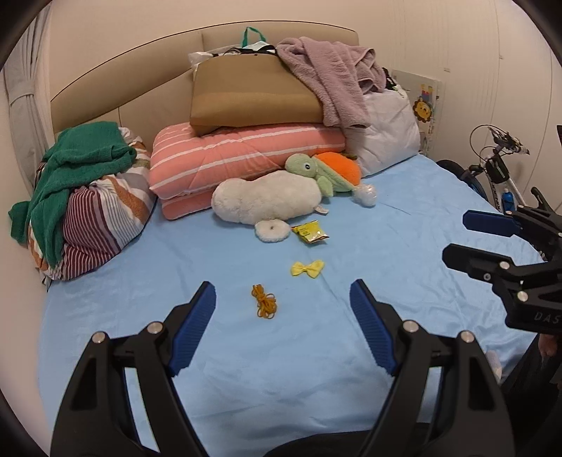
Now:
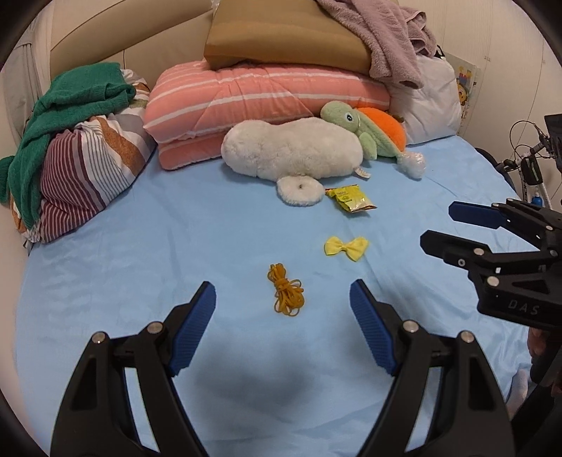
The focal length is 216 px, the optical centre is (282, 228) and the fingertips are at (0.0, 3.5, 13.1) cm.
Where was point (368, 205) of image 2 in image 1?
[322, 236]
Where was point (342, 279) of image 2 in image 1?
[304, 291]
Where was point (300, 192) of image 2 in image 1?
[272, 232]
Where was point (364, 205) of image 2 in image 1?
[319, 236]
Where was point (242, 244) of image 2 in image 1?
[231, 273]
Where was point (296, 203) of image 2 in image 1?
[269, 240]
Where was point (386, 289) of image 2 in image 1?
[339, 296]
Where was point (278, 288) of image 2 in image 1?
[259, 300]
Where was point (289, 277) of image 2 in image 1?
[265, 292]
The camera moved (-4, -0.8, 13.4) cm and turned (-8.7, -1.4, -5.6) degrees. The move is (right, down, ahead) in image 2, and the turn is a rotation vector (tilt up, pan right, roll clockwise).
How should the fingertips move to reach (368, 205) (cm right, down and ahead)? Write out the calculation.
Match in image 1: (322, 236)
Lens distortion: too large to triangulate
Depth by eye ≈ 33.9 cm
Right of the camera ≈ 14.4 cm
Down from the camera ≈ -3.8 cm
Offset = (right, down, depth) - fingertips = (14.4, -3.8, 33.9) - (0.0, 3.5, 13.1) = (14.4, -7.3, 20.8) cm
If I closed now, would that point be between the fingertips? no
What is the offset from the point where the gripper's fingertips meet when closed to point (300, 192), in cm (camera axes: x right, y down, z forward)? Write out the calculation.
Match in image 1: (272, 232)
Lens distortion: small
With the camera's turn undone = (272, 232) rotated by (8.7, 1.4, 5.6) degrees = (278, 198)
Parallax in x = 278 - 300 = -22 px
Pixels from centre = 278 - 282 = -4 px
Depth = (focal length × move right - pixels from centre × move ahead) / parallax = (216 × (-4) - (-4) × 13.4) / (-22) = (-864 - (-53.6)) / (-22) = -810.4 / (-22) = 36.8 cm
Right of the camera = (x - centre x) × depth / focal length = (300 - 282) × 36.8 / 216 = 3.1 cm
Down from the camera = (y - centre y) × depth / focal length = (192 - 228) × 36.8 / 216 = -6.1 cm
Offset = (right, down, depth) - fingertips = (3.1, -6.1, 36.8) - (0.0, 3.5, 13.1) = (3.1, -9.6, 23.7) cm
If I closed now, would that point be between the fingertips? no
